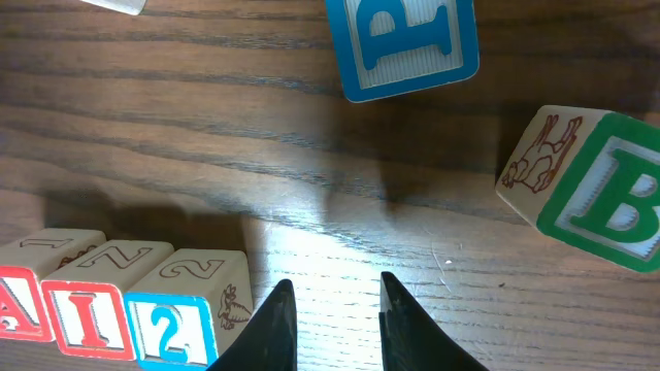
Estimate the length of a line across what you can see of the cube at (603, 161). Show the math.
Physical size ≈ 3.1 cm
Edges: (570, 244), (622, 114)
Size in the image = √((622 − 570)² + (244 − 114)²) = 140 px
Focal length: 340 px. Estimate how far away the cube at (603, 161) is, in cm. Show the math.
Depth = focal length × physical size ÷ size in the image = 340 × 3.1 ÷ 140 = 7.5 cm
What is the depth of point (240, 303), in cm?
12.1
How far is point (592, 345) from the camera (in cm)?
11.6
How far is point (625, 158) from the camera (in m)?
0.072
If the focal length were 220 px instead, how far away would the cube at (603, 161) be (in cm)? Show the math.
Depth = focal length × physical size ÷ size in the image = 220 × 3.1 ÷ 140 = 4.9 cm
